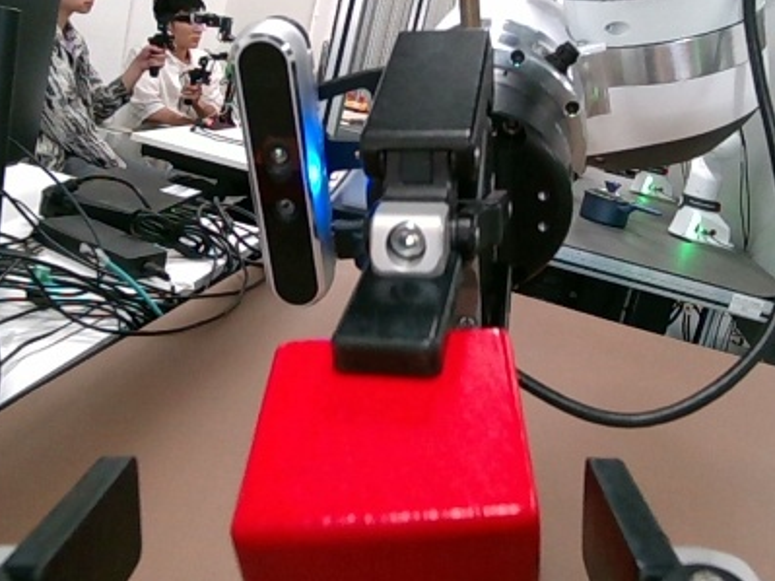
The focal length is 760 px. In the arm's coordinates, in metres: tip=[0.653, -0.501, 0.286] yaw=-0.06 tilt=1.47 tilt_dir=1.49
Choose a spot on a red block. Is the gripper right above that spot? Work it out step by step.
Red block: pixel (387, 519)
Going straight down, the gripper lands at: (364, 473)
Gap right in the picture ≈ 0.006 m
Gap up in the picture ≈ -0.011 m
Picture right, in the arm's axes = (cos(yaw), sin(yaw)) = (cos(-0.06), sin(-0.06)) = (0.998, -0.060)
Picture up, in the arm's axes = (-sin(yaw), cos(yaw)) = (0.060, 0.998)
Move = gap right * picture right + gap up * picture up = 0.006 * (0.998, -0.060) + (-0.011) * (0.060, 0.998) = (0.005, -0.011) m
New position = tip + move = (0.653, -0.501) + (0.005, -0.011) = (0.658, -0.512) m
Distance to move = sqrt(0.005^2 + (-0.011)^2) = 0.012 m
Lined up (within 0.02 m)? 0.012 < 0.02, so yes
